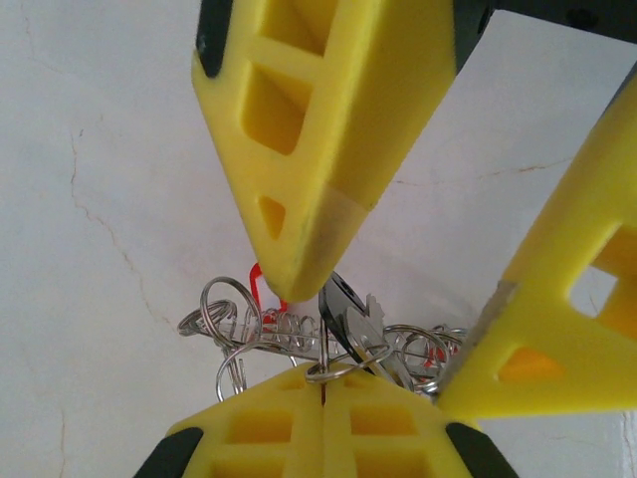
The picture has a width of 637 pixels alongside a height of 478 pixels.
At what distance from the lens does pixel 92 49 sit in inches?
14.22

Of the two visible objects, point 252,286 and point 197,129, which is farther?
point 197,129

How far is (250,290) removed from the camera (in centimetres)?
26.1

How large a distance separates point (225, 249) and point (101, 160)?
14.8 centimetres

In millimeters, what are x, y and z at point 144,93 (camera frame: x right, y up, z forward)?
(-148, 124, 330)

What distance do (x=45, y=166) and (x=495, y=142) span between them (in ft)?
1.212

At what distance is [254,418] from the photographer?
0.071 metres

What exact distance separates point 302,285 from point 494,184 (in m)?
0.206

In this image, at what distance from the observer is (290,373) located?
8.4cm

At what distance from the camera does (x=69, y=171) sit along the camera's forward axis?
0.337 meters

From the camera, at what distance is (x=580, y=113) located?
229 millimetres

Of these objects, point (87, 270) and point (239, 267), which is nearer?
point (239, 267)

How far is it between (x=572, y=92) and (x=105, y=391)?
37.0cm

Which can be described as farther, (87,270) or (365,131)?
(87,270)

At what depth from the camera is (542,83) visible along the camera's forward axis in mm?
238

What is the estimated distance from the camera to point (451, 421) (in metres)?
0.065

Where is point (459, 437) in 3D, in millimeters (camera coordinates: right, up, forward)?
(22, -31, 60)

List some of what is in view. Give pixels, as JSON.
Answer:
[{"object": "keyring", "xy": [299, 334]}]
